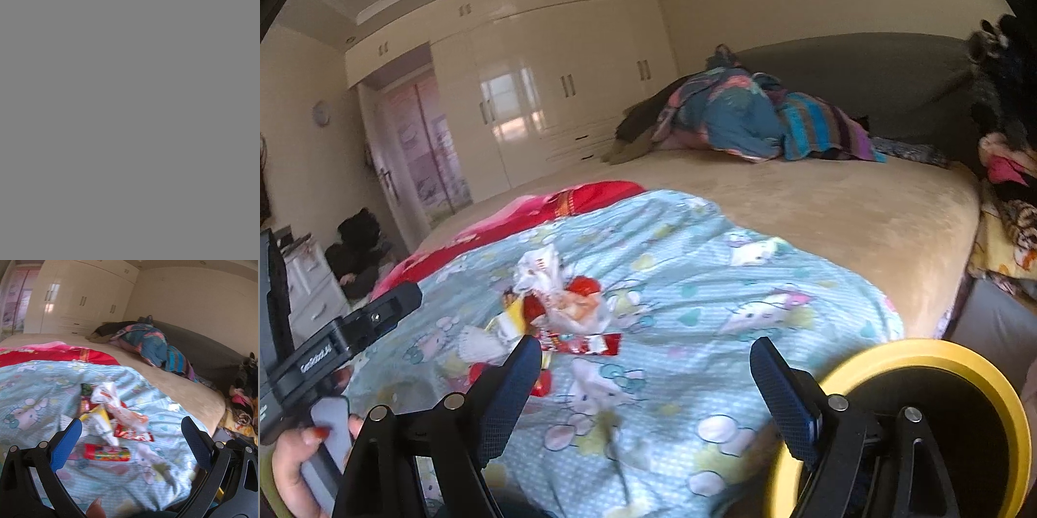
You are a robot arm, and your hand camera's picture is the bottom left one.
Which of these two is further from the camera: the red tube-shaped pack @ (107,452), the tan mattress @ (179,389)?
The tan mattress sits farther back.

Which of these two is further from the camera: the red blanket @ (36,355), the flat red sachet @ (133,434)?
The red blanket sits farther back.

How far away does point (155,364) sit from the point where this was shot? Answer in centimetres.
Estimated at 111.4 centimetres.

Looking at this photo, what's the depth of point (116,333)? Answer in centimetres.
It's 144.8 centimetres away.

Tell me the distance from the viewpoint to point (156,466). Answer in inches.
Around 9.0 inches.

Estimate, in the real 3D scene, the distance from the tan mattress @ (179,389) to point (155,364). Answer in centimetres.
Straight line: 40.1 centimetres.

